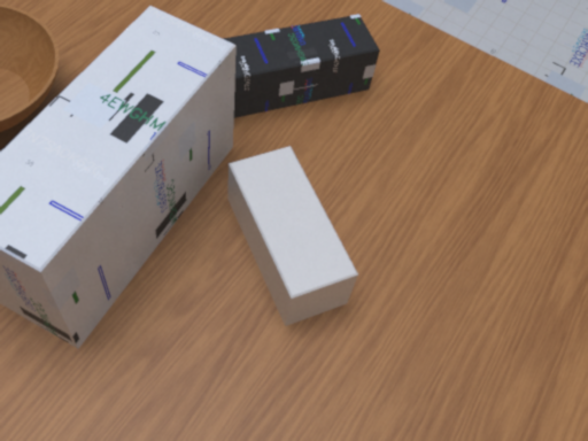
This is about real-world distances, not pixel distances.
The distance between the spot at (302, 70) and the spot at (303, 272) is 12.2 cm.
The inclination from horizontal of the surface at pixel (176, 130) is 90°.
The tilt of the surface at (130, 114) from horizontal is 0°.
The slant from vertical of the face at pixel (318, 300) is 0°.
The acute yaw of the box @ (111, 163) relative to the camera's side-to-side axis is 62°.
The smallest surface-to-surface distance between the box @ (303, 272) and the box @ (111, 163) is 1.5 cm.
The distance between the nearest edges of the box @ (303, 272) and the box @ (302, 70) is 4.8 cm.
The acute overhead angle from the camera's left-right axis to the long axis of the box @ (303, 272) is 66°.
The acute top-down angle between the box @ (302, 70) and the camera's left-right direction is 20°.
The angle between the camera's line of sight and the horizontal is 58°.
